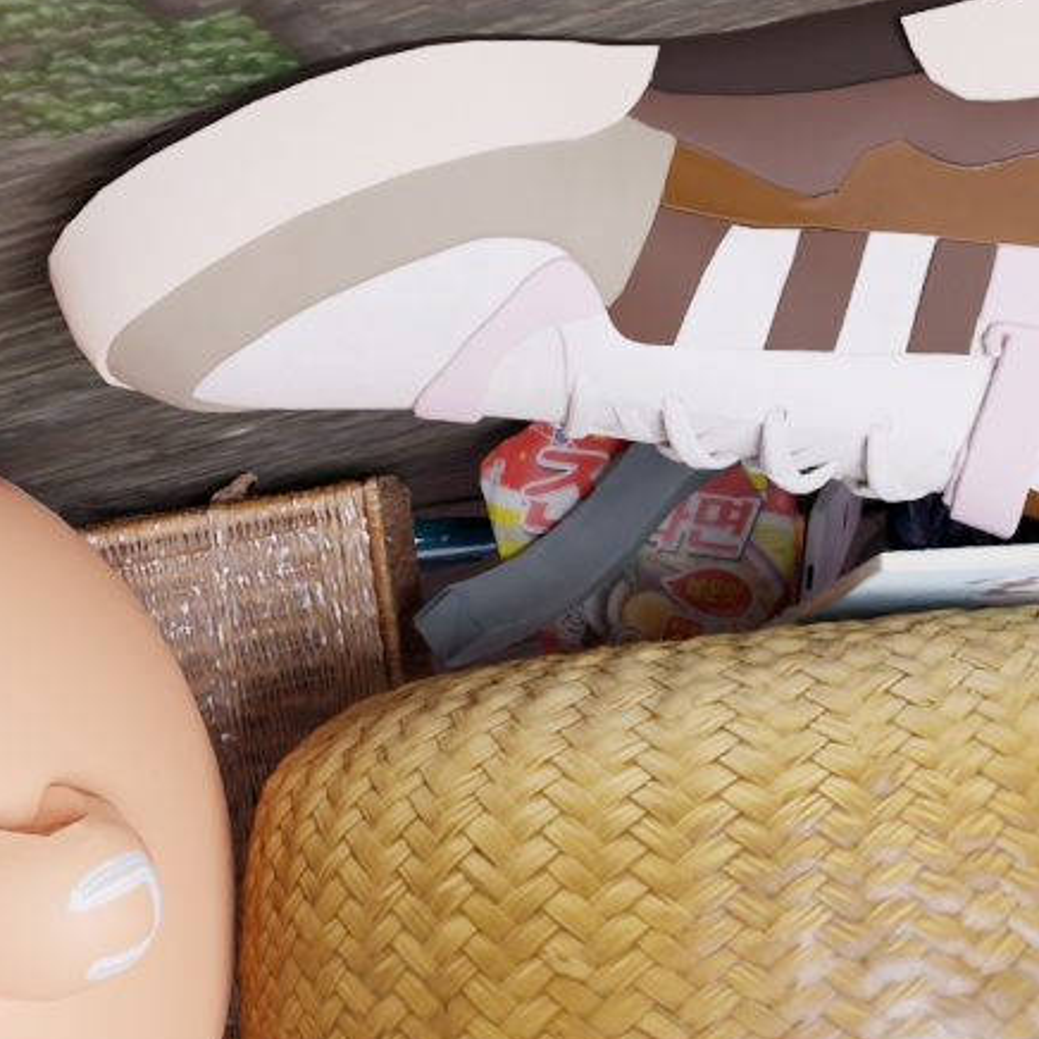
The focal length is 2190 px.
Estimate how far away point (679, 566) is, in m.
0.731
